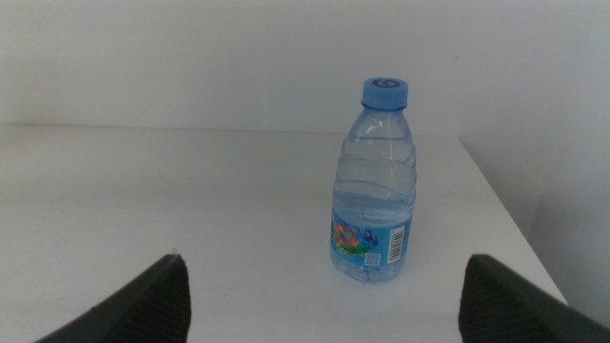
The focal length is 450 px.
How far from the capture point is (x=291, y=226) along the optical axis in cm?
45.3

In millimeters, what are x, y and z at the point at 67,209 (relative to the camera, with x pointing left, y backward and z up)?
(242, -458, -38)

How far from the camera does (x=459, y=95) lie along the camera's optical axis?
62.3 cm

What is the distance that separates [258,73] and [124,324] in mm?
555

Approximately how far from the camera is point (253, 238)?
0.432 meters

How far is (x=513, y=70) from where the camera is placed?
0.603 metres

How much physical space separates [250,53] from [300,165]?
0.546 feet

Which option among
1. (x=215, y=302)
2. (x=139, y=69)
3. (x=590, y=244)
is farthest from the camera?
(x=139, y=69)

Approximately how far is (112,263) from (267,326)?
15.4 cm

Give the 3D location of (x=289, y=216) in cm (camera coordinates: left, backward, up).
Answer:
(1.7, -46.7, -4.8)

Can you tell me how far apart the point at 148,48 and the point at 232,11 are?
126 mm

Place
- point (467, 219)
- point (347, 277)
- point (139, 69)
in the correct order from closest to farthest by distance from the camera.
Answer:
point (347, 277)
point (467, 219)
point (139, 69)

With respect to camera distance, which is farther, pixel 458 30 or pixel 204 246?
pixel 458 30

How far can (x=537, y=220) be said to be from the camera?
0.698 metres

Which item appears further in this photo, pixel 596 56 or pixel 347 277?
pixel 596 56

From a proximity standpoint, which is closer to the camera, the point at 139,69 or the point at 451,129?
the point at 139,69

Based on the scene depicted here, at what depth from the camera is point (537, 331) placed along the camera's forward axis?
84mm

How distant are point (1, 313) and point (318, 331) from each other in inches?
9.38

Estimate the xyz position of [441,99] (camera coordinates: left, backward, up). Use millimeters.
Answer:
(-190, -626, 101)

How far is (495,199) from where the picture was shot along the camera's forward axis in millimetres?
517

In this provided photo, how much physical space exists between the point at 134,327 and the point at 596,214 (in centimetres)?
60.2

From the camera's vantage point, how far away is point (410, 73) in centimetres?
60.8

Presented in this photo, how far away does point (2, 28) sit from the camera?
58.2 cm
